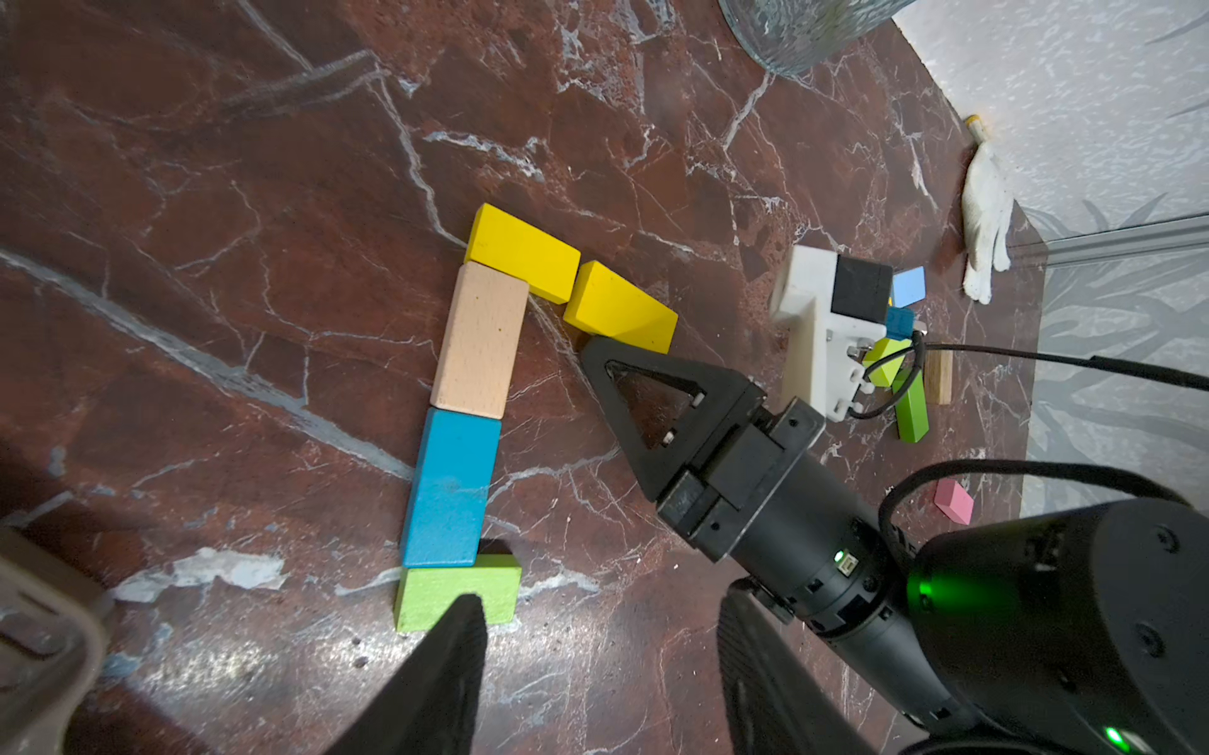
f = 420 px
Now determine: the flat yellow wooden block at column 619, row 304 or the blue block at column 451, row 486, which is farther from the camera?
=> flat yellow wooden block
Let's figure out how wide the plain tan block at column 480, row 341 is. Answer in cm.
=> 3
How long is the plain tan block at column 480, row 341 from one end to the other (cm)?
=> 6
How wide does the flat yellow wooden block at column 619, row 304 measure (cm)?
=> 3
